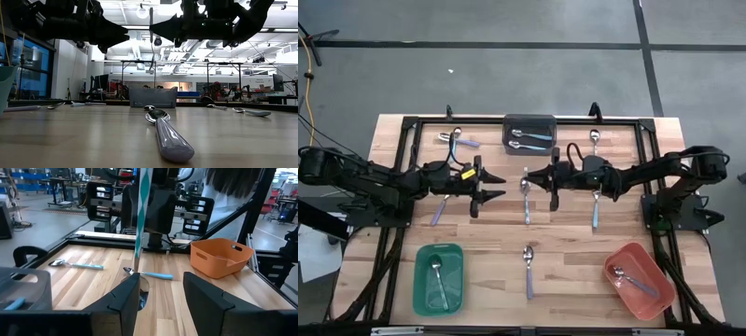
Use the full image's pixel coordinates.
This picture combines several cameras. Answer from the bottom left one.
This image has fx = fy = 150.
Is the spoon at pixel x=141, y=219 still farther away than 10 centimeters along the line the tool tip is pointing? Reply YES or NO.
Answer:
NO
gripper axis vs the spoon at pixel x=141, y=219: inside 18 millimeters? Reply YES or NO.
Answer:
NO
